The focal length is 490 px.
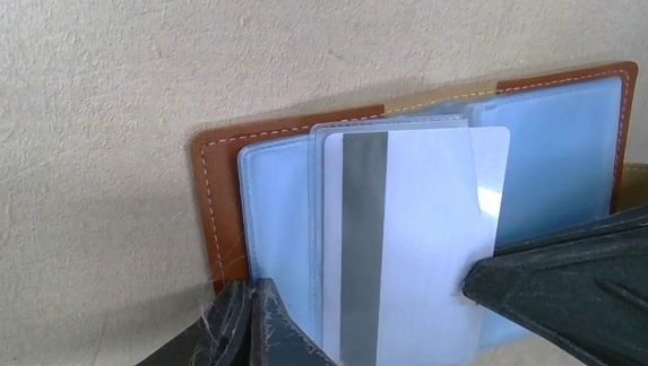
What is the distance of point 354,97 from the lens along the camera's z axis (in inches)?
5.86

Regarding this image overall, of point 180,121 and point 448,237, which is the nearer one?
point 180,121

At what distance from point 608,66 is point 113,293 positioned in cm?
18.7

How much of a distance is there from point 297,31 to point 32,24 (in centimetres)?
6.7

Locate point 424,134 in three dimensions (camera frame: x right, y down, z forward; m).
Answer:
(0.028, -0.014, 0.143)

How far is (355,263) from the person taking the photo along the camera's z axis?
0.151 meters

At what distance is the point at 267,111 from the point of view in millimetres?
139

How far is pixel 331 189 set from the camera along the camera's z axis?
143mm

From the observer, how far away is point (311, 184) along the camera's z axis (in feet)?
0.467

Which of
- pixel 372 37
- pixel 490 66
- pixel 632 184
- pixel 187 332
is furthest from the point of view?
pixel 632 184

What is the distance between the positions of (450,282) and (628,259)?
4.8cm

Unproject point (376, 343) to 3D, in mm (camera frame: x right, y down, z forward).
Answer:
(17, 54, 161)

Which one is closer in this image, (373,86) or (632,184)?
(373,86)

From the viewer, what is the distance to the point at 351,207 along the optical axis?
14.5 centimetres

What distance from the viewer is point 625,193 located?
207 millimetres

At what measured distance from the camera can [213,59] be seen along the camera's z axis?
0.128 metres

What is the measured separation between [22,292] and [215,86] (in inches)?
3.04

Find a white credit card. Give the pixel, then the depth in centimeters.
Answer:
(424, 249), 15.4 centimeters
